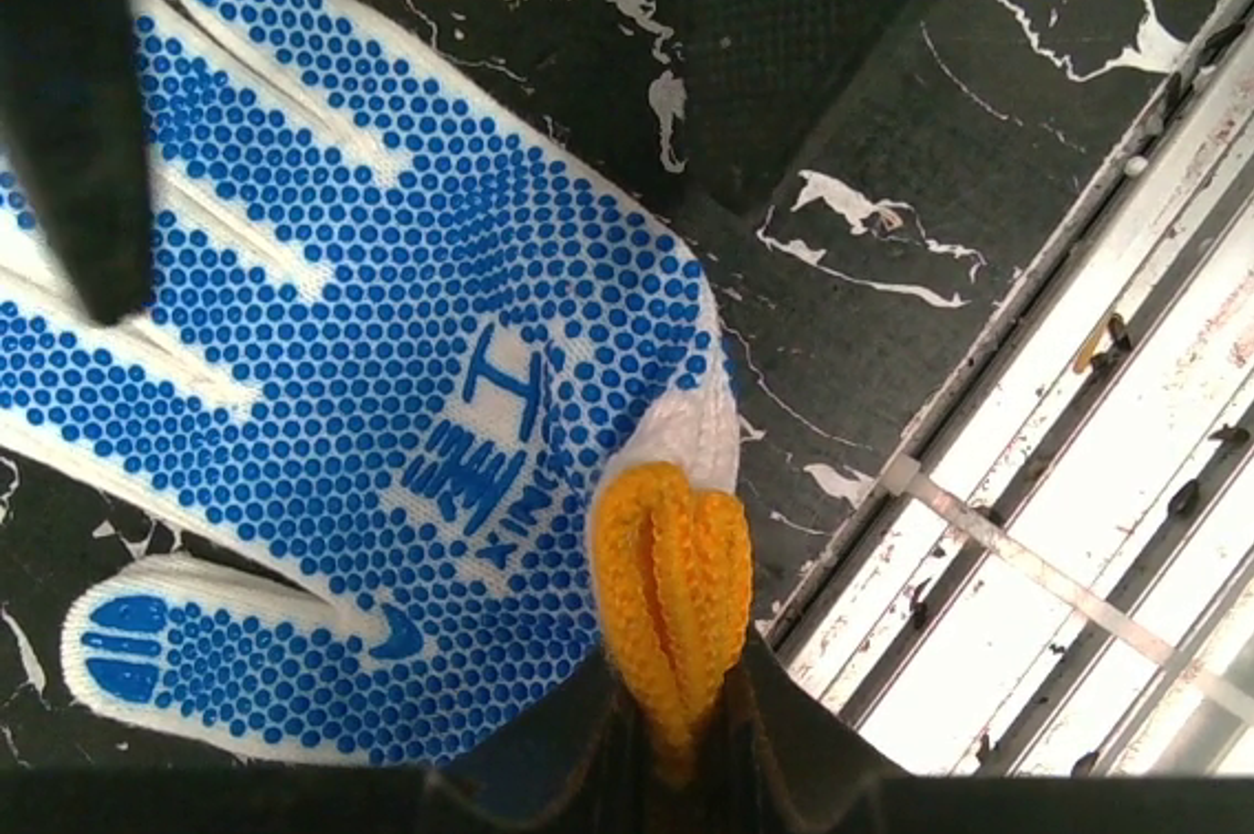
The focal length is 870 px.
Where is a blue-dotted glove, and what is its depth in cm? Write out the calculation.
Position in the image: (380, 382)
Opposite edges: (75, 693), (528, 129)
Span in pixels = sqrt((528 - 75)^2 + (693 - 129)^2) = 723 px
Actual span: about 14.3 cm
Depth = focal length * actual span / span in pixels = 870 * 14.3 / 723 = 17.2 cm
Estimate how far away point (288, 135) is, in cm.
16.9
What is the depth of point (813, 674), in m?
0.17
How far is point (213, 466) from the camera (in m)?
0.17
